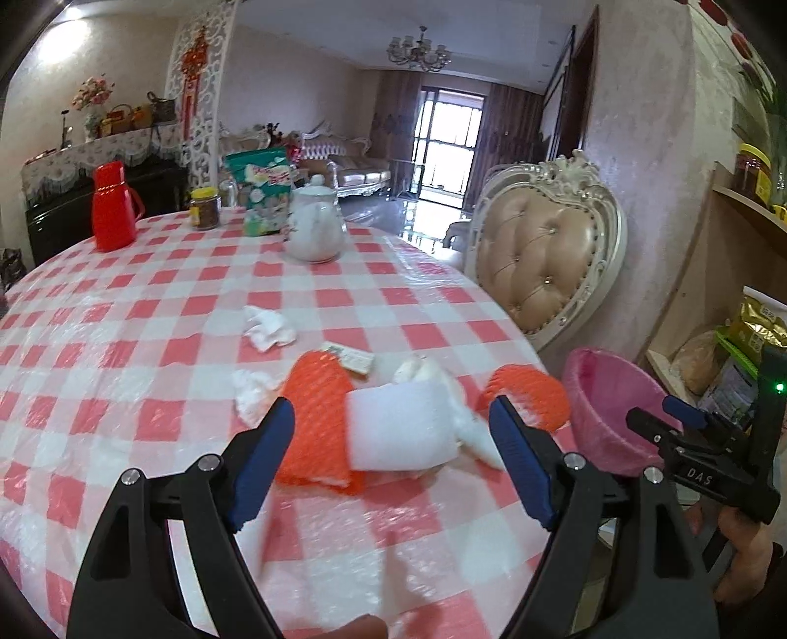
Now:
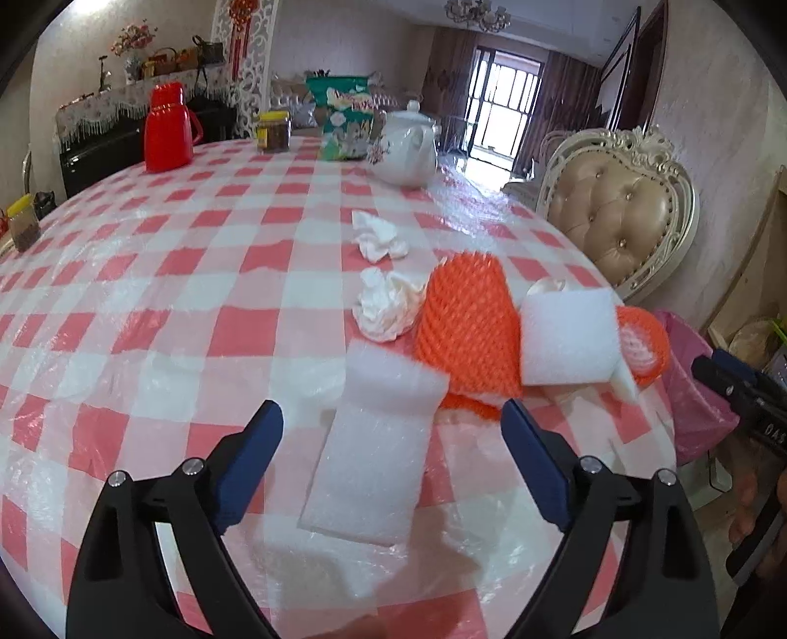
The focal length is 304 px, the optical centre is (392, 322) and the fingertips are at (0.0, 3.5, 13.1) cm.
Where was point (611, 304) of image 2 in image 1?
[435, 394]
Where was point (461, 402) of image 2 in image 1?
[306, 482]
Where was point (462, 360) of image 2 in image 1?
[294, 452]
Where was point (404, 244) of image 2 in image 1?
[290, 331]
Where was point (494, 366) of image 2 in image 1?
[323, 456]
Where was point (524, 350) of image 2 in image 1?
[349, 441]
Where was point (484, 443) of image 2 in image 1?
[334, 514]
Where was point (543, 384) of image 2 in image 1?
[370, 469]
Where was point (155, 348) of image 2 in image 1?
[99, 432]
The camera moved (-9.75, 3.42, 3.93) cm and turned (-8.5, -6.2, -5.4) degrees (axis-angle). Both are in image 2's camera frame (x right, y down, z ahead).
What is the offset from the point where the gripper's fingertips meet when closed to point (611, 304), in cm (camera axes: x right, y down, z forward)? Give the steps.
Same point in image 1: (435, 394)
Lens distortion: too large to triangulate
Depth by eye ≈ 15.5 cm
Right of the camera ≈ 13.9 cm
Down from the camera ≈ -1.2 cm
Offset = (right, down, depth) − fingertips = (13.9, -1.2, 15.5) − (0.0, 3.5, 13.1) = (13.9, -4.7, 2.4) cm
Between the fingers? no
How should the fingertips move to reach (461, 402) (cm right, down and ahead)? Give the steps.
Same point in image 1: (306, 482)
Lens distortion: too large to triangulate
Depth by eye ≈ 19.0 cm
Right of the camera ≈ 4.5 cm
Down from the camera ≈ 5.2 cm
Offset = (right, down, depth) − fingertips = (4.5, 5.2, 19.0) − (0.0, 3.5, 13.1) = (4.5, 1.7, 5.9) cm
Between the fingers? no
